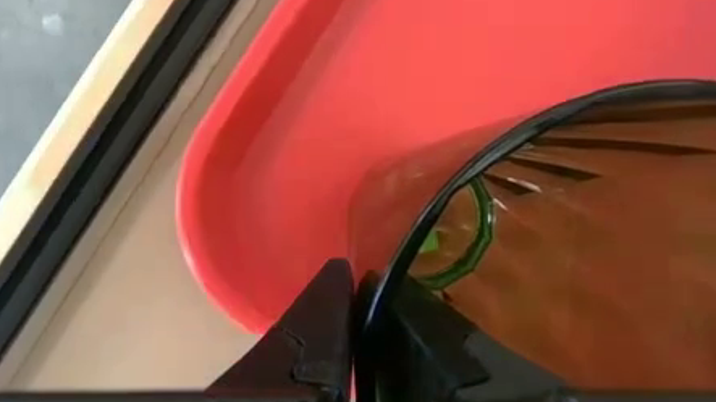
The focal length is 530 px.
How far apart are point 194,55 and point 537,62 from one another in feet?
0.55

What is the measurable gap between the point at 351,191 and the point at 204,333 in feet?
0.33

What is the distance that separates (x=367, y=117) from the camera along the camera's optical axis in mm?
256

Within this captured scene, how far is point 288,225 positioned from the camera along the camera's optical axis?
0.25m

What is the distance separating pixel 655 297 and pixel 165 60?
212 millimetres

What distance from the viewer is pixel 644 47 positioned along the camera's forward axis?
0.27m

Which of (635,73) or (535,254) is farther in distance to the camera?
(635,73)

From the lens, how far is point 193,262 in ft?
0.72

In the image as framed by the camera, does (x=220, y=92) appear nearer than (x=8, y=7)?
Yes

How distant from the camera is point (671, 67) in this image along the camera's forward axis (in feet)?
0.89

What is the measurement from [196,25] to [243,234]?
0.10 m

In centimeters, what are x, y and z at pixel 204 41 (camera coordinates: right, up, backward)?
(-7.5, 7.7, -24.6)

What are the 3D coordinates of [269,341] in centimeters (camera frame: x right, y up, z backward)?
(-1.2, -1.9, -7.0)

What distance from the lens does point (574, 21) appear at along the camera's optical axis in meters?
0.27

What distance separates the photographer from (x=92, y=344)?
24.4 centimetres

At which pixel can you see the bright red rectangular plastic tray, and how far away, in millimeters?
[275, 121], 251 millimeters

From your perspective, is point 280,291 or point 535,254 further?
point 280,291

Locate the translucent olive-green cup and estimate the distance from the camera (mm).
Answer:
(598, 267), 145 mm

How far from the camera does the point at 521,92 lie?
264 mm
